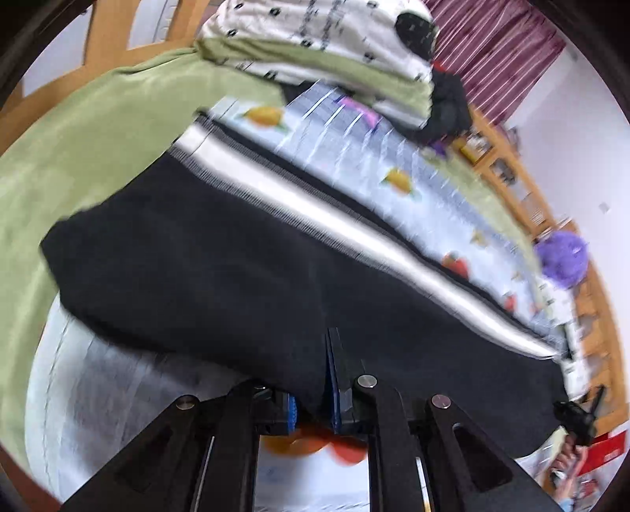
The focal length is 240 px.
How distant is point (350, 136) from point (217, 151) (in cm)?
27.4

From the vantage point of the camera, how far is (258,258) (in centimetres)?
15.8

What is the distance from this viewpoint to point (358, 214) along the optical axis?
24.4cm

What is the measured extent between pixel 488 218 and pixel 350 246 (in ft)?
2.321

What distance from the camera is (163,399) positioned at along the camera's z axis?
10.3 centimetres

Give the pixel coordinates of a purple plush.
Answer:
[563, 256]

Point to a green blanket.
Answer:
[91, 138]

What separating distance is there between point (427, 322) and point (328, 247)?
12.1 cm

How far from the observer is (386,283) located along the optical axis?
0.214 meters

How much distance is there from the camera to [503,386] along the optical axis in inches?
8.84

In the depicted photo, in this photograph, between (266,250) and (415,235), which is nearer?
(266,250)

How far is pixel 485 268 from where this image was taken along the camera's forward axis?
15.70 inches

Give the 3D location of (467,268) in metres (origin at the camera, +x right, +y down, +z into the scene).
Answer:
(0.272, -0.008, 0.357)

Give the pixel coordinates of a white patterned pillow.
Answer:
(323, 35)

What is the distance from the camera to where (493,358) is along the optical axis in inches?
9.68

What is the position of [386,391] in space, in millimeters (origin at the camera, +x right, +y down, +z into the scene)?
(26, 40, 73)

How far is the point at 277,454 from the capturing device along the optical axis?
0.114 meters

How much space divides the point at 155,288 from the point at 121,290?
22 millimetres

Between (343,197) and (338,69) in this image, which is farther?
(338,69)

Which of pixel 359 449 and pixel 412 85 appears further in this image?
pixel 412 85
